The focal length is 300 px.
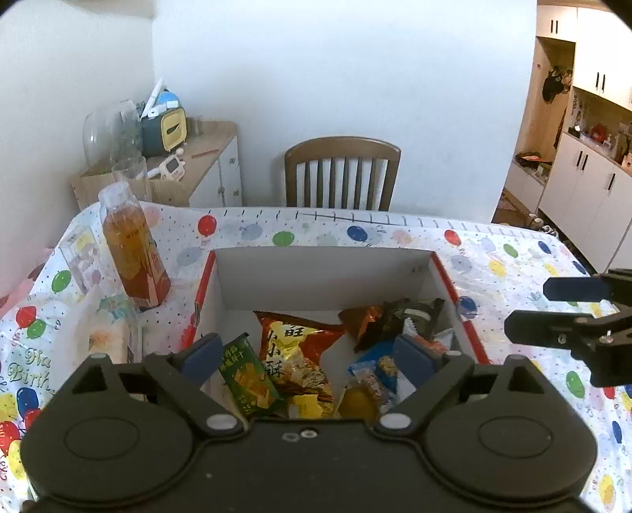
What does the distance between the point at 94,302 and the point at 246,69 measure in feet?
3.319

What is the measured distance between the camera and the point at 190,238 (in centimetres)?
52.1

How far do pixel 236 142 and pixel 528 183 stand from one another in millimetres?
2717

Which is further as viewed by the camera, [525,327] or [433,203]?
[433,203]

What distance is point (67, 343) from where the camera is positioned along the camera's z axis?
0.208m

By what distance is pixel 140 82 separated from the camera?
0.785m

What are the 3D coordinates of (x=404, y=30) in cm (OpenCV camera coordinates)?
(35.4, -89.7, 79.5)

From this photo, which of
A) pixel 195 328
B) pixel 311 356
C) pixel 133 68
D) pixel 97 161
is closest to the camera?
pixel 195 328

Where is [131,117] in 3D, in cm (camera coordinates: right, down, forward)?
(-52.3, -44.3, 66.3)

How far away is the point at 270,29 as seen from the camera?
0.808m

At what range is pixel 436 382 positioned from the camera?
74mm

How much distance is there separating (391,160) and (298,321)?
0.906m

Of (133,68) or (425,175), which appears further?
(425,175)

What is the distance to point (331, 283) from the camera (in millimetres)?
379

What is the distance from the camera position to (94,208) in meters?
0.494

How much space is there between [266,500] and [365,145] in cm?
108.3

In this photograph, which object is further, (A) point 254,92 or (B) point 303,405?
(A) point 254,92

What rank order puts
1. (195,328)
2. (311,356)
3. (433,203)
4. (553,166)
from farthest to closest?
1. (553,166)
2. (433,203)
3. (311,356)
4. (195,328)

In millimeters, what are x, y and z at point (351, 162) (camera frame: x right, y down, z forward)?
(157, -403, 1061)

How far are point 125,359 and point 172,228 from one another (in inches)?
12.70

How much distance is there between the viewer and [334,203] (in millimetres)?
1134

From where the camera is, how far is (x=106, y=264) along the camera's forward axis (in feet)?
1.155

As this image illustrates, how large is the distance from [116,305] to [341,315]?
0.966 ft
